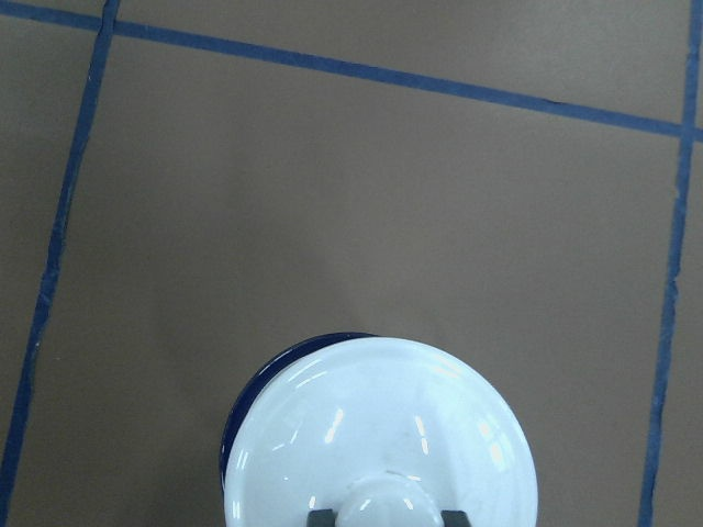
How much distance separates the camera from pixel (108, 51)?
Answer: 33.6 cm from the camera.
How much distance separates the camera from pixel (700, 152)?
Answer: 35.4 cm from the camera.
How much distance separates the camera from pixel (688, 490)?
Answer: 33.2 cm from the camera.
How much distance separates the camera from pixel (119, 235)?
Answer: 32.6 cm from the camera.
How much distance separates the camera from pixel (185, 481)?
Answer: 31.6 cm from the camera.
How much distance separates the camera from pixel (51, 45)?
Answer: 33.4 cm from the camera.
